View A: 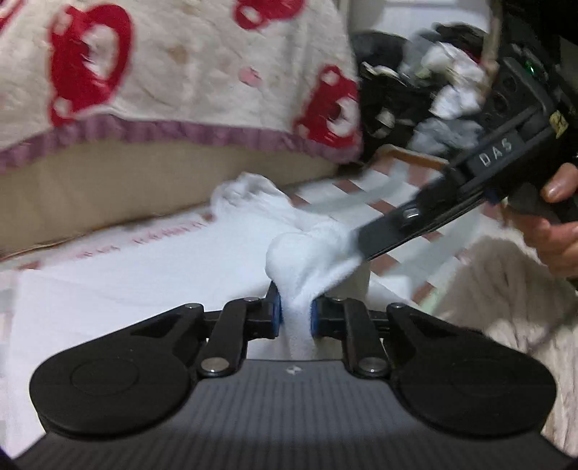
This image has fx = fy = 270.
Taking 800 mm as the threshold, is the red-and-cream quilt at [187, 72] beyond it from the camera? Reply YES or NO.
NO
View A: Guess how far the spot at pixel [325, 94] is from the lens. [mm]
621 mm
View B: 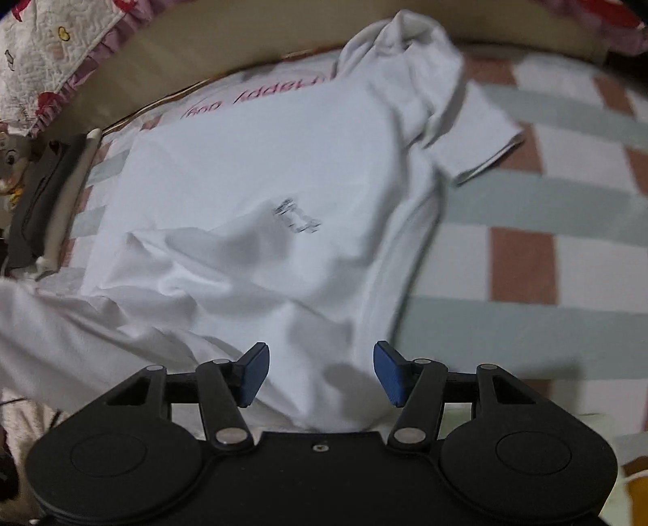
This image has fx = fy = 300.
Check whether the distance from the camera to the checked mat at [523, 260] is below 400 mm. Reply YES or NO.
YES
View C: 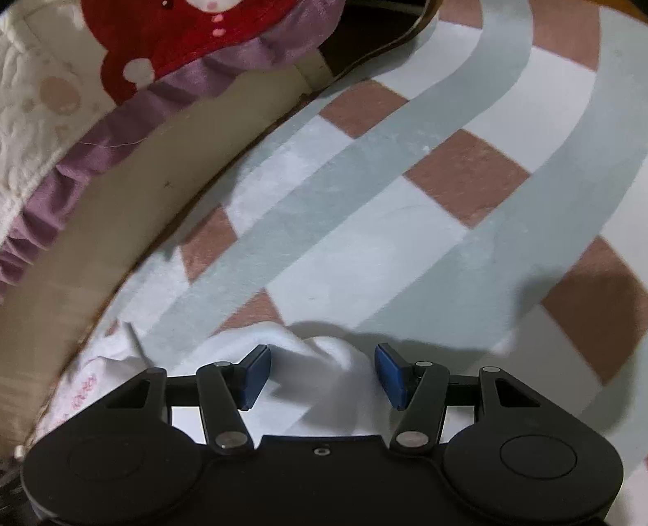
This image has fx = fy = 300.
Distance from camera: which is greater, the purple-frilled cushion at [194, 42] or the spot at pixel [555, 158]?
The purple-frilled cushion at [194, 42]
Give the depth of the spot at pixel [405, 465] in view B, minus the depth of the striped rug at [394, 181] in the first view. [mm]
-755 mm
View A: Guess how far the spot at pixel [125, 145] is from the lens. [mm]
428 mm
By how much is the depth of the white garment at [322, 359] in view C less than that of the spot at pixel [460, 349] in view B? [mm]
70 mm
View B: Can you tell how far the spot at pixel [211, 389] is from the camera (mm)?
77 mm
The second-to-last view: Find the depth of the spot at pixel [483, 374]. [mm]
83 mm
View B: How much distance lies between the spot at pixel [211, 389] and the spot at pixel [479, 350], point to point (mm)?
209 mm
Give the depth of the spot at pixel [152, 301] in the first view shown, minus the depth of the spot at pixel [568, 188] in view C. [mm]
180 mm
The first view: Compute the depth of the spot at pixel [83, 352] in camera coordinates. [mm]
51 mm
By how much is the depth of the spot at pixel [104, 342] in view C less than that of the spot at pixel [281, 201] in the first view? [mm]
258 mm
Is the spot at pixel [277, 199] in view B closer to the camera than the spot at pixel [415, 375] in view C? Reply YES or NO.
NO
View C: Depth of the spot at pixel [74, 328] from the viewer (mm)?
344 mm
